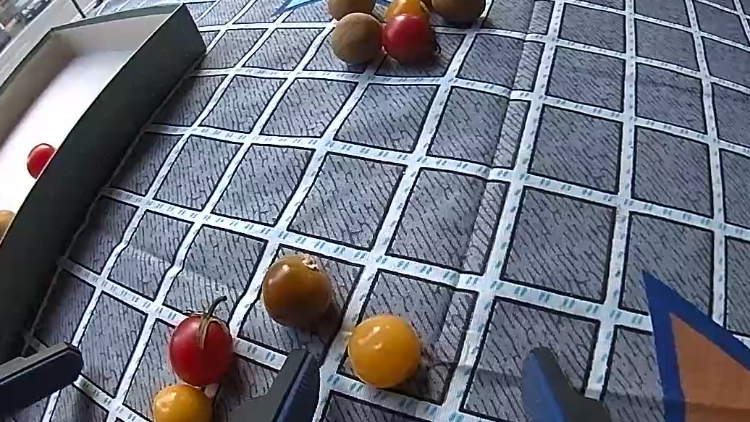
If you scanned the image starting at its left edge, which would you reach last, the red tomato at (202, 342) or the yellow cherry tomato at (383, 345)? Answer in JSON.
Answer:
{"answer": "the yellow cherry tomato"}
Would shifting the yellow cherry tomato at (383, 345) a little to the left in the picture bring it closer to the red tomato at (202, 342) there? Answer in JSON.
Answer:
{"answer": "yes"}
